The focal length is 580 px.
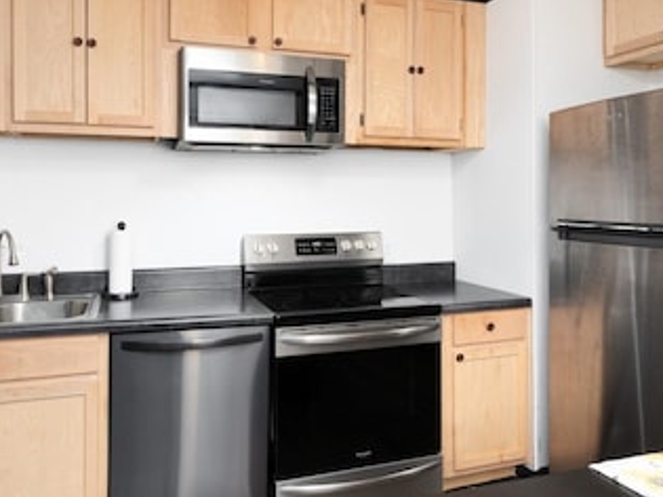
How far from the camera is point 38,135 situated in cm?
233

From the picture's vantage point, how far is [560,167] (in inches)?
99.7

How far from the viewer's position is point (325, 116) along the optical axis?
2.56 metres

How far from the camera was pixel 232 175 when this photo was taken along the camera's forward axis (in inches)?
109

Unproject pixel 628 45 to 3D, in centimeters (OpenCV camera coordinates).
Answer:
(136, -95, 269)

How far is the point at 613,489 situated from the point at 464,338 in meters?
1.50

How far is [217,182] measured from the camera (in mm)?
2739

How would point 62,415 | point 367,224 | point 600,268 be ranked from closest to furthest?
point 62,415
point 600,268
point 367,224

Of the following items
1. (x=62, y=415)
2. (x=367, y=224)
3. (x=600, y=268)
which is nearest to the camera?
(x=62, y=415)

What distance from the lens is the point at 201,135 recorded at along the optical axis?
7.68 feet

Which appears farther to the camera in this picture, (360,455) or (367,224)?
(367,224)

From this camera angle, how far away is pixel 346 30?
2.62m

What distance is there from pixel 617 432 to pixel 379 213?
1433 mm

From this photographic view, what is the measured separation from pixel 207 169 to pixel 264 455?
130 centimetres

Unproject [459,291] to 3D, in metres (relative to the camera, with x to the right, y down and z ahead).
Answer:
(0.61, 0.20, 2.87)

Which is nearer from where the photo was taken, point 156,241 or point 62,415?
point 62,415

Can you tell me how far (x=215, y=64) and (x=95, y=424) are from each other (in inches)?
57.5

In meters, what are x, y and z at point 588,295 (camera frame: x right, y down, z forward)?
(1.04, 0.18, 2.45)

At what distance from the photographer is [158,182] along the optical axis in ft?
8.64

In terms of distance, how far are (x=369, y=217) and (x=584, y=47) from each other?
1319 mm

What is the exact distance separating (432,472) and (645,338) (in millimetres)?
992

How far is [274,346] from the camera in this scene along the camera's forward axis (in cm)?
221
